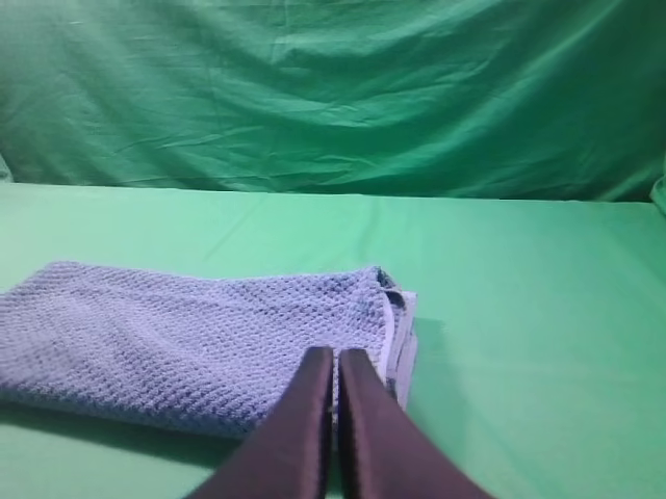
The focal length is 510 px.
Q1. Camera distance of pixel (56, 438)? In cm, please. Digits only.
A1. 39

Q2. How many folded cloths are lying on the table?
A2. There is one folded cloth on the table.

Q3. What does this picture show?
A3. A dark gripper reaches in from the bottom of the view towards a folded bluish-purple cloth lying on a green surface, with a green backdrop behind it.

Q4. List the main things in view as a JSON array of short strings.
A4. ["folded cloth", "green table surface", "green backdrop", "dark gripper"]

